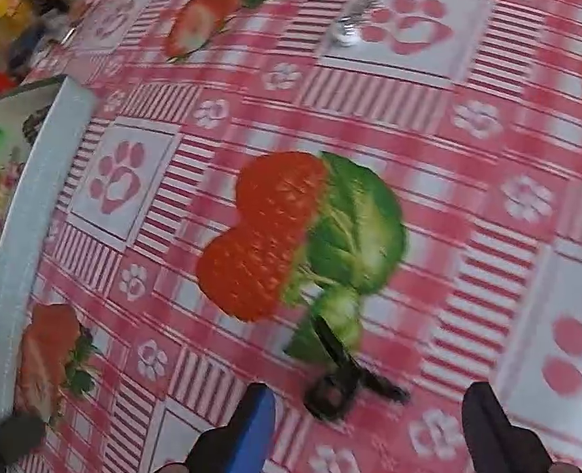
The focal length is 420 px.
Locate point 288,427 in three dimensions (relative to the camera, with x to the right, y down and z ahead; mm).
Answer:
(-3, 74, 151)

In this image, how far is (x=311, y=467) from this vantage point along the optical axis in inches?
5.62

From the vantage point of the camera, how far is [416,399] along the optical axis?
13.5 centimetres

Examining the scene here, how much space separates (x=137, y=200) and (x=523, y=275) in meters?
0.190

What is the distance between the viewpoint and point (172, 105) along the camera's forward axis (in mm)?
230

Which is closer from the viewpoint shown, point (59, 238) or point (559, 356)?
point (559, 356)

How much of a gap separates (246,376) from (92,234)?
0.431 ft

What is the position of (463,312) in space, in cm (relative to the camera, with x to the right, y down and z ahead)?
(6.1, 2.7, 13.8)

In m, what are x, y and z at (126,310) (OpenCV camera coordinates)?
(-0.085, 0.035, 0.200)

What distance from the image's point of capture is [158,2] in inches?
11.25

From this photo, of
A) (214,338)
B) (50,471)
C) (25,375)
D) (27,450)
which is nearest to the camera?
(27,450)

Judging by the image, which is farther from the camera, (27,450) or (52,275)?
(52,275)

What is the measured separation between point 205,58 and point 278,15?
0.162 feet

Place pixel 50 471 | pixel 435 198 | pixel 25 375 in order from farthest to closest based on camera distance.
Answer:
1. pixel 25 375
2. pixel 50 471
3. pixel 435 198

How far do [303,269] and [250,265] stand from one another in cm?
2.5

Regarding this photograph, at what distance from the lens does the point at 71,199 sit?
248 millimetres

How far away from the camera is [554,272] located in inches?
5.04

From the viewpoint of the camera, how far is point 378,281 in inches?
6.05

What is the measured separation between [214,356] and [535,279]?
0.133 metres

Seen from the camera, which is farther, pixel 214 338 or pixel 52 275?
pixel 52 275

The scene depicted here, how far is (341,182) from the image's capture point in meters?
0.172

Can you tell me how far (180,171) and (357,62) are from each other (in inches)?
4.04

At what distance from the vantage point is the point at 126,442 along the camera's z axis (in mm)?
182
